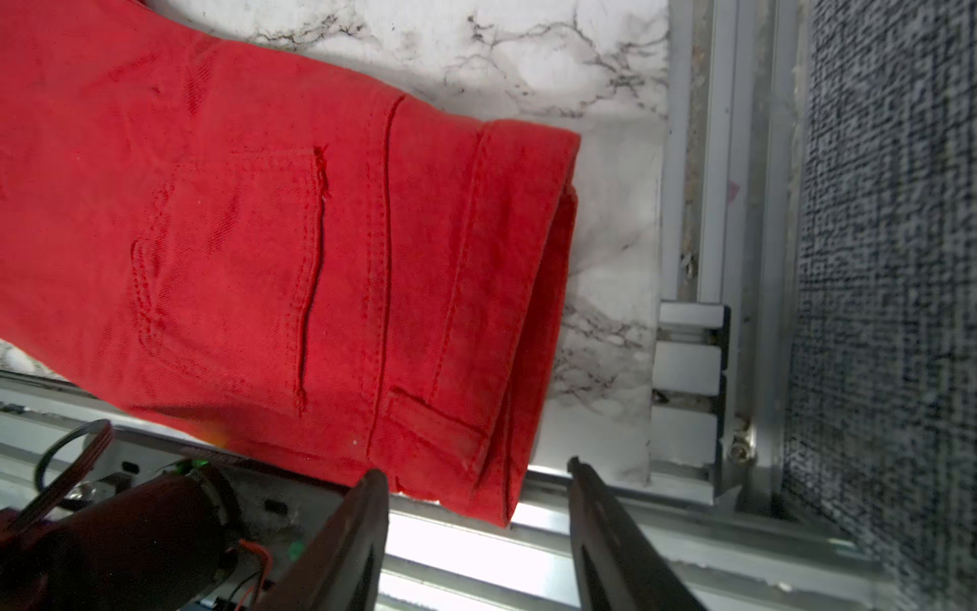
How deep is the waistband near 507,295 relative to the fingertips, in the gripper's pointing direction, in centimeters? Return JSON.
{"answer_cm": 6.0}
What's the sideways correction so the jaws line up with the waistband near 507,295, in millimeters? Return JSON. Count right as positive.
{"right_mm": 11}
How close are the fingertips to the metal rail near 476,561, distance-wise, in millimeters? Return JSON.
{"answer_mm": 103}
